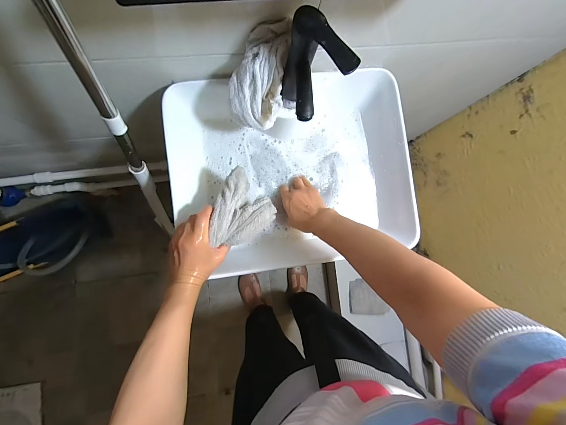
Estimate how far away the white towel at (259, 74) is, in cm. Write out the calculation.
Edge pixels: (263, 21), (262, 130)
True size ≈ 18.0 cm
Size in the image = √((263 − 262)² + (130 − 21)²) = 109 px
Focal length ≈ 260 px
Depth = focal length × true size ÷ size in the image = 260 × 18.0 ÷ 109 = 42.9 cm
